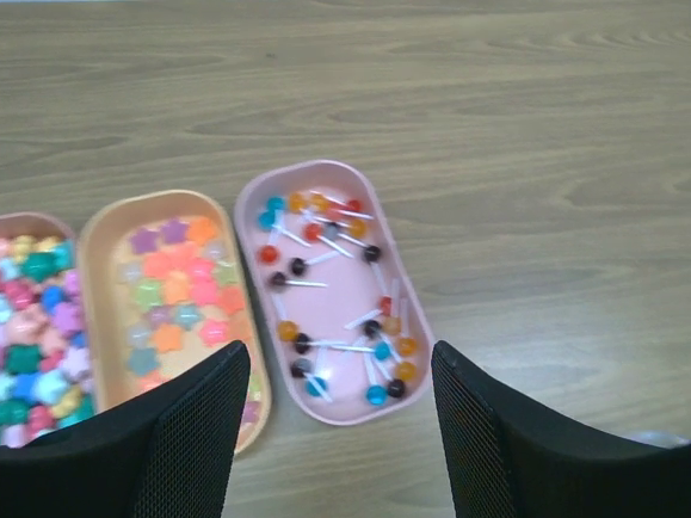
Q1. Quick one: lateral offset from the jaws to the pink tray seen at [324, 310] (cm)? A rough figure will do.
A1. Roughly 2 centimetres to the left.

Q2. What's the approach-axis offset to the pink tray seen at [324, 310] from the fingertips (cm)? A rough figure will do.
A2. Something like 14 centimetres.

